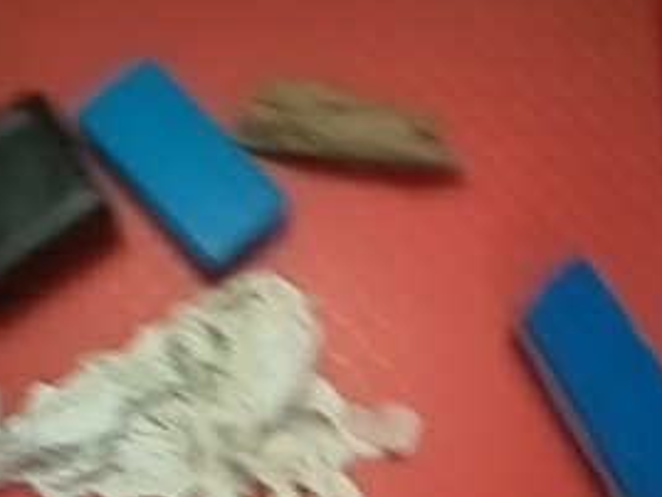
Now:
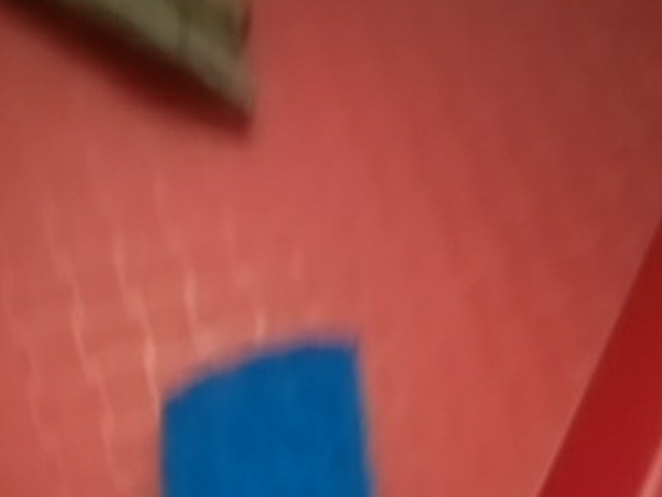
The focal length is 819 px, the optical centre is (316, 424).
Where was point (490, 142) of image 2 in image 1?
[579, 135]
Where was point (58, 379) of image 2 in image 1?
[449, 338]
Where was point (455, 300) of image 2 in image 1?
[601, 220]
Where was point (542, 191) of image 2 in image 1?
[614, 148]
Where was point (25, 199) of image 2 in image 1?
[391, 263]
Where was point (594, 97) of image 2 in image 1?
[616, 87]
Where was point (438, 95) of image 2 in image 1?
[544, 123]
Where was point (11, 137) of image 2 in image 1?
[368, 237]
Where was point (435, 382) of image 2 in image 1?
[611, 263]
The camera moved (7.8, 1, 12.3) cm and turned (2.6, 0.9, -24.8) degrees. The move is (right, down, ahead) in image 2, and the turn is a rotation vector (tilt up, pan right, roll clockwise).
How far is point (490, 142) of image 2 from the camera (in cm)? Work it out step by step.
Same point in image 1: (579, 135)
Lens distortion: small
Without the rotation = (579, 135) rotated by (-2.6, -0.9, 24.8) degrees = (650, 308)
Disparity in y = 308 - 142 = 166 px
Pixels from centre = 308 - 424 = -116 px
Depth = (focal length * move down - pixels from centre * move ahead) / disparity = (819 * 1 - (-116) * 12.3) / 166 = (819 - (-1426.8)) / 166 = 2245.8 / 166 = 13.5 cm
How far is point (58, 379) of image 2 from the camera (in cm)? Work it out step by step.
Same point in image 1: (449, 338)
Lens distortion: small
Without the rotation = (449, 338) rotated by (-2.6, -0.9, 24.8) degrees = (452, 435)
Disparity in x = 452 - 58 = 394 px
Pixels from centre = 452 - 316 = 136 px
Depth = (focal length * move right - pixels from centre * move ahead) / disparity = (819 * 7.8 - 136 * 12.3) / 394 = (6388.2 - 1672.8) / 394 = 4715.4 / 394 = 12.0 cm
